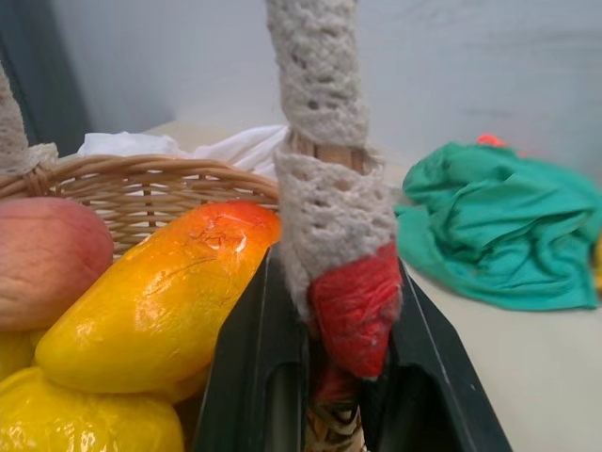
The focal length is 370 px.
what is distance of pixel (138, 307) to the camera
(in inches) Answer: 4 inches.
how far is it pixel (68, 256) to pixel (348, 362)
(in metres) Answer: 0.13 metres.
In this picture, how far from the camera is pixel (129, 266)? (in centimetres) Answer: 12 centimetres.
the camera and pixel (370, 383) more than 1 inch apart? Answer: Yes.
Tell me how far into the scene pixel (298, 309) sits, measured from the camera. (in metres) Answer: 0.06 metres.
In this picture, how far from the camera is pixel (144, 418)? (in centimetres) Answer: 12 centimetres.
